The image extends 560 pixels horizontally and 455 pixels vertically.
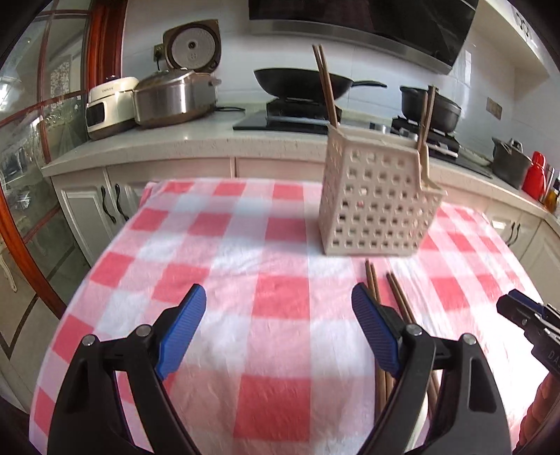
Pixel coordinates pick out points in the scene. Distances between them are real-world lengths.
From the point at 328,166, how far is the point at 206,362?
0.800 ft

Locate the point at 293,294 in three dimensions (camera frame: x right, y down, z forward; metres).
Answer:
(0.015, 0.067, 0.220)

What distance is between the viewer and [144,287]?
209mm

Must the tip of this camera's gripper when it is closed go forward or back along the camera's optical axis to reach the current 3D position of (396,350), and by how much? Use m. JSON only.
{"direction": "back", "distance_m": 0.067}

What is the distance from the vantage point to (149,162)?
420mm

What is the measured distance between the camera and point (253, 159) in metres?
0.42

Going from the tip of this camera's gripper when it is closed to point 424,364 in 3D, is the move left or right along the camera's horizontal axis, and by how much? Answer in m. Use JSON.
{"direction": "right", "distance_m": 0.049}

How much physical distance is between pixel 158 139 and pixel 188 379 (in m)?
0.48

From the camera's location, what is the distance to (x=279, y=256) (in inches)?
10.46

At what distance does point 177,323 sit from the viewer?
80 mm

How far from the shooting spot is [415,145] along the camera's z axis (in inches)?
9.57

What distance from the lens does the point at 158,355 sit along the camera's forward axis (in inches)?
2.39

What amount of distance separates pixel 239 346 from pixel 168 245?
0.17m

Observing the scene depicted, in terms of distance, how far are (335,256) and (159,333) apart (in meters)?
0.23

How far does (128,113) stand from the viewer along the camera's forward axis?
1.910 feet

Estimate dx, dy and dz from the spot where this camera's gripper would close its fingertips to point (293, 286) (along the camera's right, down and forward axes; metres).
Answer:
(0.016, 0.026, 0.099)

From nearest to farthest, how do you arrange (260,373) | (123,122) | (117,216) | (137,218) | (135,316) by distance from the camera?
1. (260,373)
2. (135,316)
3. (137,218)
4. (117,216)
5. (123,122)

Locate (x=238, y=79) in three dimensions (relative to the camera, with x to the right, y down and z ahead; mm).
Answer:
(-179, -668, 781)

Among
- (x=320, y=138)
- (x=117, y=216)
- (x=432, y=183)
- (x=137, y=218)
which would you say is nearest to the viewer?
(x=432, y=183)

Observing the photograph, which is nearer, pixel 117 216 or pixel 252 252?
pixel 252 252

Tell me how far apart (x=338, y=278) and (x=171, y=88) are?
0.66 meters

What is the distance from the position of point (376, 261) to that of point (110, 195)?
66.9 centimetres

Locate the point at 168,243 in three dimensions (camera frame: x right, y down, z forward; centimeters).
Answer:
(-15.4, 1.8, 27.3)

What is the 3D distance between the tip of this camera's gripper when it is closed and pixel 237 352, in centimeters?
8.7

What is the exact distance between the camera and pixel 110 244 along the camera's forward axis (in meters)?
0.26

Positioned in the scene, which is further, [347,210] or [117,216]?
[117,216]
